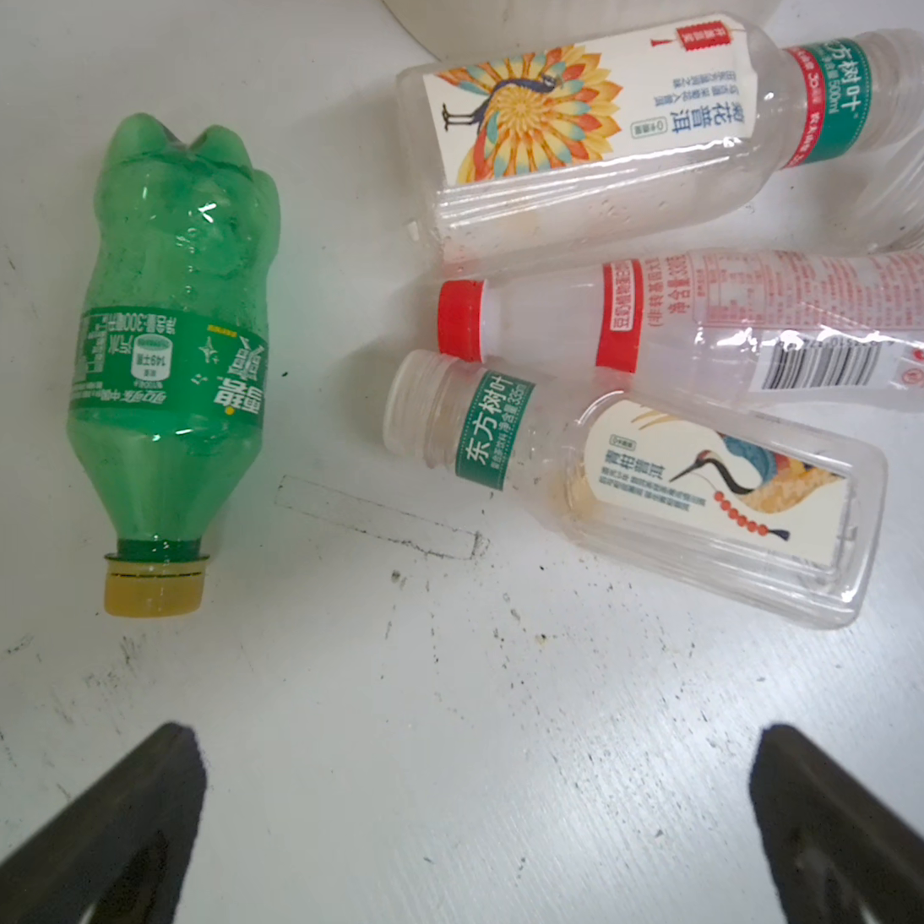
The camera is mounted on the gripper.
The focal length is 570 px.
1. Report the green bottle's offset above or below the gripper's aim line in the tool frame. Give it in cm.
Up 1.8cm.
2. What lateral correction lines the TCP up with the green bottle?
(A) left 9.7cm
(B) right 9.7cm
(A)
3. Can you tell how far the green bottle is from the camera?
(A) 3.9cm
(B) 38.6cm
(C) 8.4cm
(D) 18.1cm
(D)
